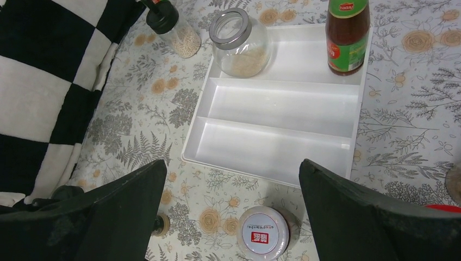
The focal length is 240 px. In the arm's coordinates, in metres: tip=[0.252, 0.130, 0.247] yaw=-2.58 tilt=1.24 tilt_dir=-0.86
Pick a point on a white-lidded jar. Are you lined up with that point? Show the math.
White-lidded jar: pixel (266, 228)
Where the gripper would land, going straight down: (297, 193)
Offset right in the image ~ -0.022 m
Offset up in the image ~ -0.046 m
Image right, in the arm's axes = (cos(yaw), sin(yaw)) = (cos(-2.58), sin(-2.58)) = (-0.846, -0.533)
Image up, in the arm's axes = (-sin(yaw), cos(yaw)) = (0.533, -0.846)
Move = offset right * image right + offset up * image up = -0.022 * (-0.846, -0.533) + (-0.046) * (0.533, -0.846) = (-0.006, 0.051) m
Goal = tip + move = (0.252, 0.130) + (-0.006, 0.051) = (0.246, 0.181) m
Length of the move = sqrt((-0.006)**2 + 0.051**2) = 0.051 m
Lined up (within 0.02 m)? 0.051 >= 0.02, so no
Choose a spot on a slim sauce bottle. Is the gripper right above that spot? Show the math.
Slim sauce bottle: pixel (348, 18)
Where the gripper would land, going straight down: (297, 193)
Offset right in the image ~ 0.096 m
Offset up in the image ~ 0.182 m
Image right, in the arm's axes = (cos(yaw), sin(yaw)) = (cos(-2.58), sin(-2.58)) = (-0.846, -0.533)
Image up, in the arm's axes = (-sin(yaw), cos(yaw)) = (0.533, -0.846)
Move = offset right * image right + offset up * image up = 0.096 * (-0.846, -0.533) + 0.182 * (0.533, -0.846) = (0.016, -0.205) m
Goal = tip + move = (0.252, 0.130) + (0.016, -0.205) = (0.268, -0.075) m
Length of the move = sqrt(0.016**2 + (-0.205)**2) = 0.206 m
Lined up (within 0.02 m)? 0.206 >= 0.02, so no
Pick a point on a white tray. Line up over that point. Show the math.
White tray: pixel (274, 119)
Where the gripper would land, going straight down: (297, 193)
Offset right in the image ~ -0.028 m
Offset up in the image ~ 0.125 m
Image right, in the arm's axes = (cos(yaw), sin(yaw)) = (cos(-2.58), sin(-2.58)) = (-0.846, -0.533)
Image up, in the arm's axes = (-sin(yaw), cos(yaw)) = (0.533, -0.846)
Move = offset right * image right + offset up * image up = -0.028 * (-0.846, -0.533) + 0.125 * (0.533, -0.846) = (0.090, -0.091) m
Goal = tip + move = (0.252, 0.130) + (0.090, -0.091) = (0.342, 0.039) m
Length of the move = sqrt(0.090**2 + (-0.091)**2) = 0.128 m
Already lined up (within 0.02 m)? 0.128 >= 0.02, so no
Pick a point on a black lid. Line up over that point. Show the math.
Black lid: pixel (162, 21)
Where the gripper would land, going straight down: (297, 193)
Offset right in the image ~ -0.203 m
Offset up in the image ~ 0.313 m
Image right, in the arm's axes = (cos(yaw), sin(yaw)) = (cos(-2.58), sin(-2.58)) = (-0.846, -0.533)
Image up, in the arm's axes = (-sin(yaw), cos(yaw)) = (0.533, -0.846)
Move = offset right * image right + offset up * image up = -0.203 * (-0.846, -0.533) + 0.313 * (0.533, -0.846) = (0.339, -0.157) m
Goal = tip + move = (0.252, 0.130) + (0.339, -0.157) = (0.591, -0.027) m
Length of the move = sqrt(0.339**2 + (-0.157)**2) = 0.374 m
Already lined up (within 0.02 m)? 0.374 >= 0.02, so no
